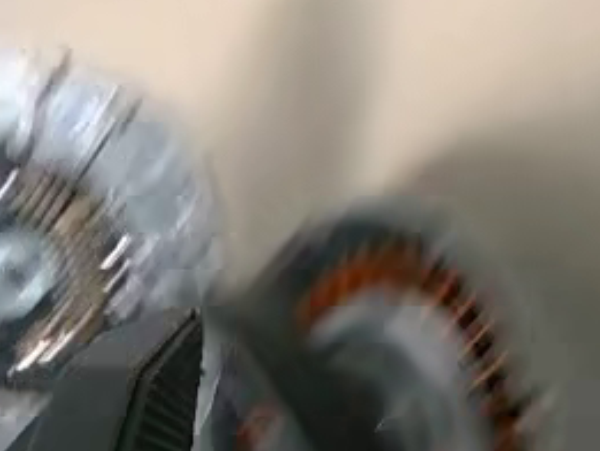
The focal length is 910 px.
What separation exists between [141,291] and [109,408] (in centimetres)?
11.2

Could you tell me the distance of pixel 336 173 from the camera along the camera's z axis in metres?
0.22

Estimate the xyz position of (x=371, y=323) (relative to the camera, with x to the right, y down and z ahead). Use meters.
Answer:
(0.013, 0.018, 0.165)

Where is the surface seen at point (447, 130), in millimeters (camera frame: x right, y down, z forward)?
(31, -20, 193)

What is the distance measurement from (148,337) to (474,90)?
0.12 m

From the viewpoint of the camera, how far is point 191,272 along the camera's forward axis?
0.609 ft

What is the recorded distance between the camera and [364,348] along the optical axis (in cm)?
16.6

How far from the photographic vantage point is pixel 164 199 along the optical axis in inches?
7.21

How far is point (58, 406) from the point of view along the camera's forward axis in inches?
3.00

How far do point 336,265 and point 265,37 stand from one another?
10.5 cm

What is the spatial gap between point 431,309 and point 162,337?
0.07 meters

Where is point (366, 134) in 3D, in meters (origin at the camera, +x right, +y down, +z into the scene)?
(0.016, -0.022, 0.216)

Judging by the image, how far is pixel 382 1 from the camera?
0.721ft

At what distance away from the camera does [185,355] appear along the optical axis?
3.55 inches

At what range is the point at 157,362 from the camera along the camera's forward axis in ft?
0.27

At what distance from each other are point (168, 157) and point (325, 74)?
0.07 meters

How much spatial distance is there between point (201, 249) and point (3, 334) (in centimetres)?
4.6

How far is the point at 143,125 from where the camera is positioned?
7.10 inches
